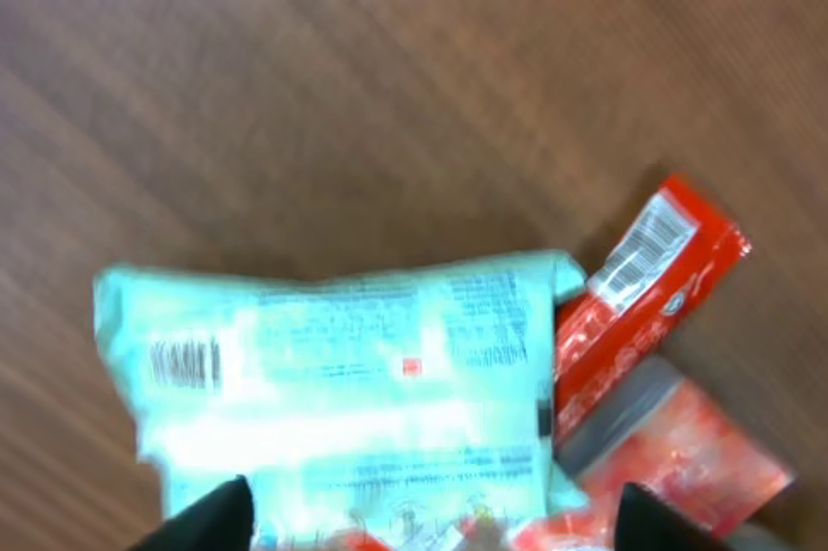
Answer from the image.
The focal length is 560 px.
The overall length of the barcode @ <661, 232> works out to 32 mm.
Measured from the camera, the pale green wipes packet @ <354, 389> is 134 mm away.
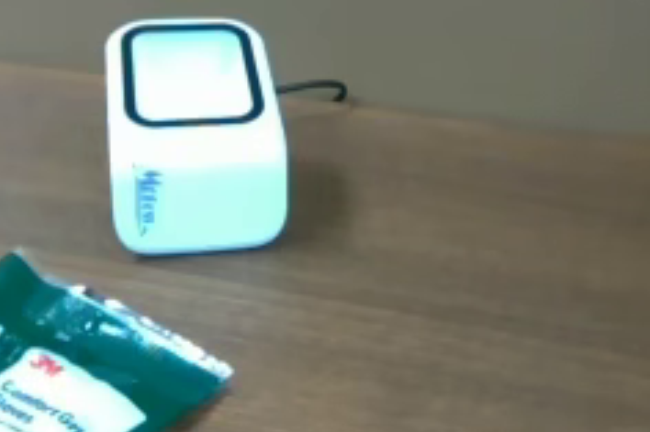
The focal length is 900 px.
Measured from the camera, the white barcode scanner @ <199, 144> is 446 mm away.
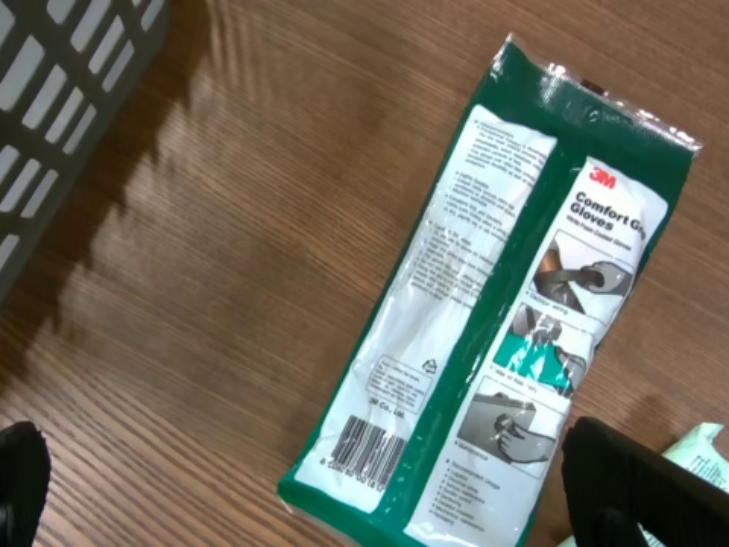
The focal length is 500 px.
Measured from the camera, the green pack @ <418, 471> is 271 mm away.
